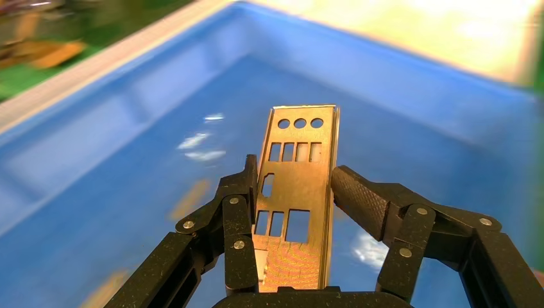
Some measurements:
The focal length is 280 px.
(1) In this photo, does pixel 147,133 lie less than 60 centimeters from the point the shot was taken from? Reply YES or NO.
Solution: YES
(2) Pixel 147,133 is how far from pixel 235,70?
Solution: roughly 14.2 centimeters
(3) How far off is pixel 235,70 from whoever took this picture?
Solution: roughly 38.3 centimeters
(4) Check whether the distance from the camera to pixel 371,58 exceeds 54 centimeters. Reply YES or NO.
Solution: NO
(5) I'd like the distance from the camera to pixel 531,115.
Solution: roughly 24.0 centimeters
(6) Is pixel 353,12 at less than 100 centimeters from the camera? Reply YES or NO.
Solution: YES
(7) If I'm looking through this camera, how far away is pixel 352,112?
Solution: roughly 33.3 centimeters
